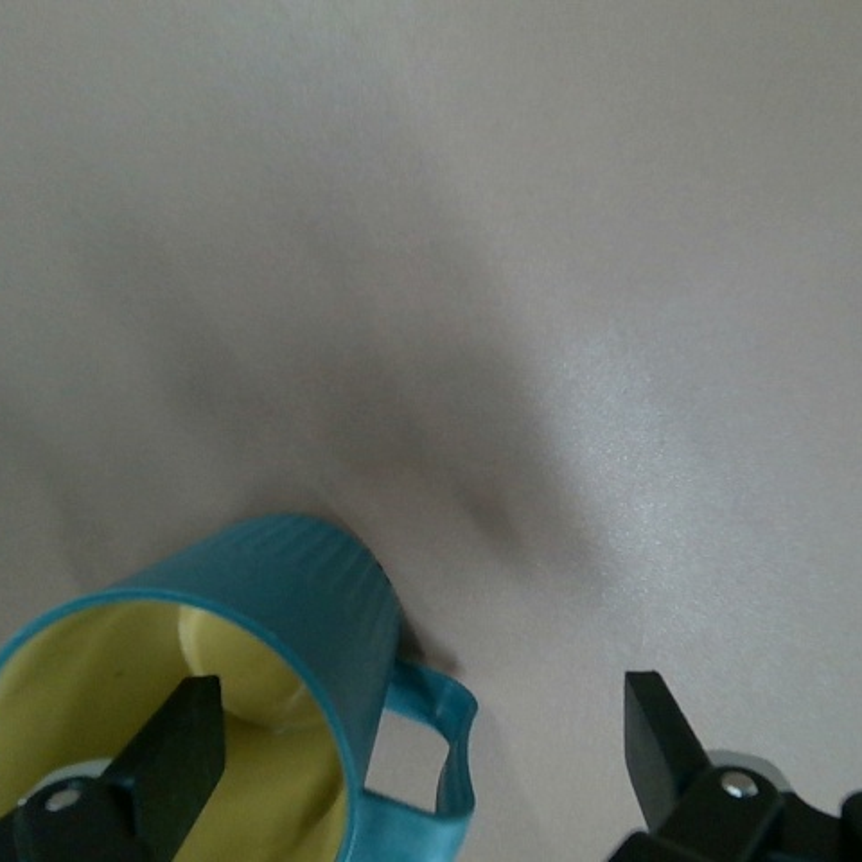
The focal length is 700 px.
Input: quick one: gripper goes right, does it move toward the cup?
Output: Nope
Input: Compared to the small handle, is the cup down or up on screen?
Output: Up
